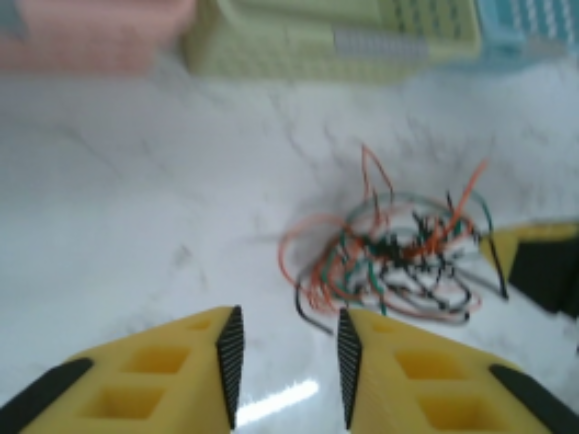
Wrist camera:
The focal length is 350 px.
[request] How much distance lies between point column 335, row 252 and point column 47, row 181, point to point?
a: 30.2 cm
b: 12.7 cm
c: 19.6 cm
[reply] c
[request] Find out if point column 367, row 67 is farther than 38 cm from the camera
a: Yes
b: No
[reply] b
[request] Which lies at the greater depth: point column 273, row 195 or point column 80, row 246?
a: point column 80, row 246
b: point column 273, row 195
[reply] b
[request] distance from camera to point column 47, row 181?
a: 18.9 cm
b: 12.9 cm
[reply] a
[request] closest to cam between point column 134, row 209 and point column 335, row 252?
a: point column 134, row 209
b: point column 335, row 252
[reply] a
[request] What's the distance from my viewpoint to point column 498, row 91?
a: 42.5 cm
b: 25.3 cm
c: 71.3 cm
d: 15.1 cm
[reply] a
